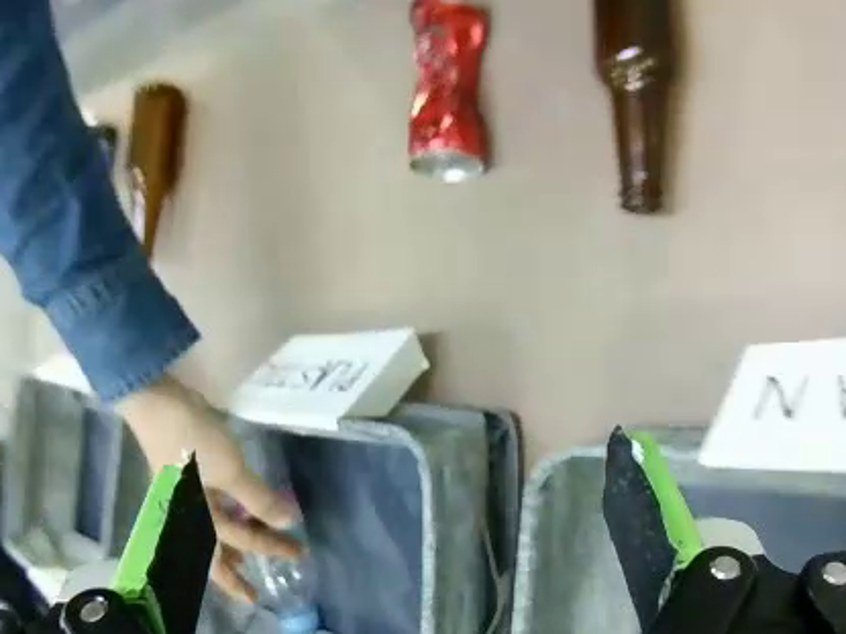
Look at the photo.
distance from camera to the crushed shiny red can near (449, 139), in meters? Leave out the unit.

0.483

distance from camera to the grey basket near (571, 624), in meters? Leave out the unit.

0.389

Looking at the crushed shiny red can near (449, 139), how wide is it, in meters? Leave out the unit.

0.043

